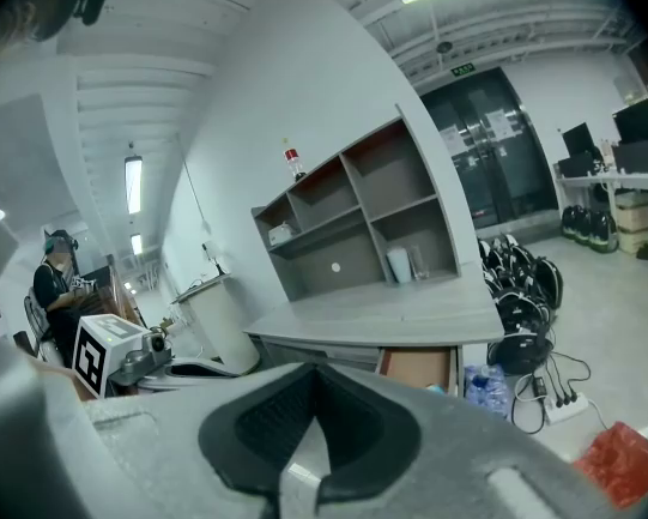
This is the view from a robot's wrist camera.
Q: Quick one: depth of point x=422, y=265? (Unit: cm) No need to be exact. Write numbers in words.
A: Sixty-four centimetres
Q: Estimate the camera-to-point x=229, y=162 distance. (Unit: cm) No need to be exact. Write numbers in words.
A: One hundred eighteen centimetres
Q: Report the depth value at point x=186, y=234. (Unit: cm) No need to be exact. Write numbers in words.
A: Two hundred ten centimetres
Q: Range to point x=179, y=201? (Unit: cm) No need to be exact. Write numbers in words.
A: One hundred ninety-seven centimetres
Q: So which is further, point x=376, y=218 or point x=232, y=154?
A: Point x=232, y=154
